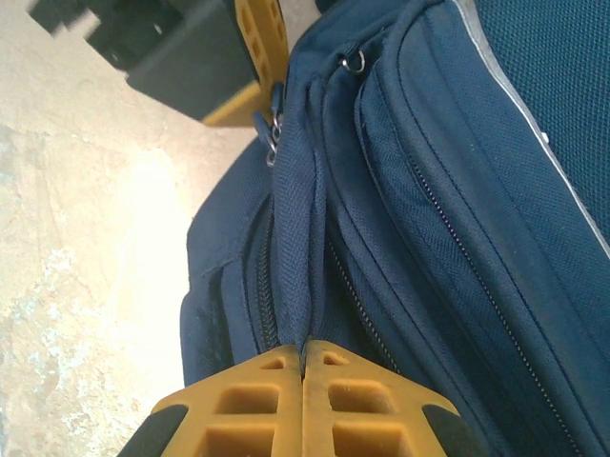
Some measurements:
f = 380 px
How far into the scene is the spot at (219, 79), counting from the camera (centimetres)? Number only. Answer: 15.4
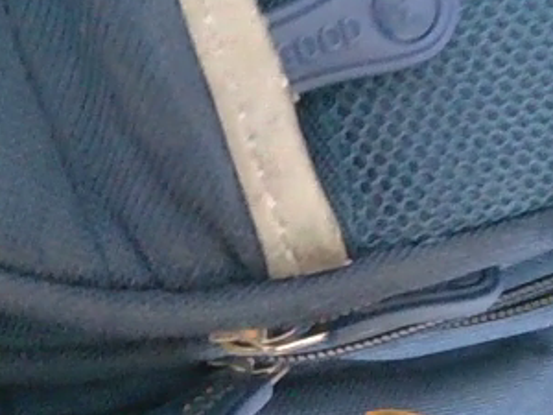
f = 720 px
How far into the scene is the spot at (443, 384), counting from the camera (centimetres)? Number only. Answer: 12.8
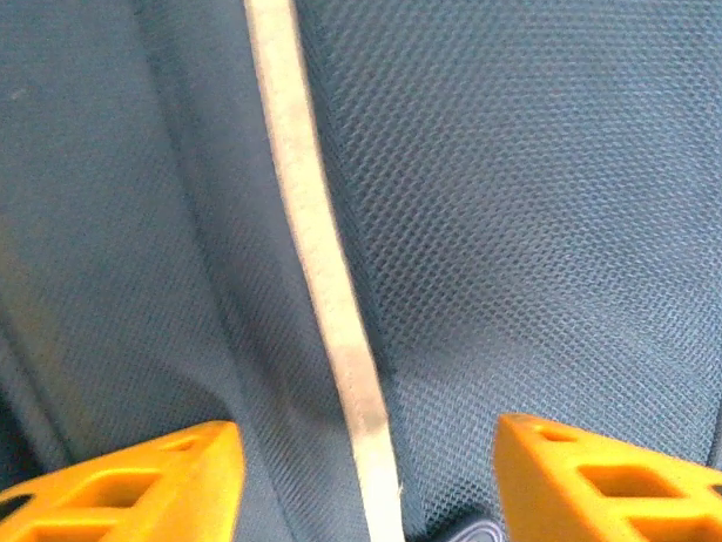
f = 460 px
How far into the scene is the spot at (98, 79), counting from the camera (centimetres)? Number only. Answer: 7.1
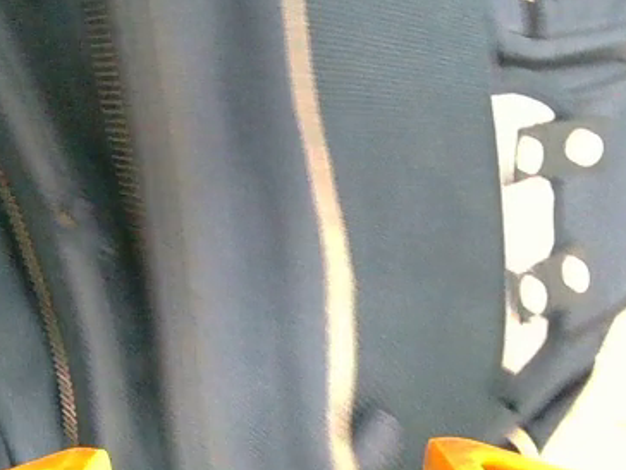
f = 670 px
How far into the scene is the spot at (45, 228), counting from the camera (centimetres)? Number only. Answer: 12.7
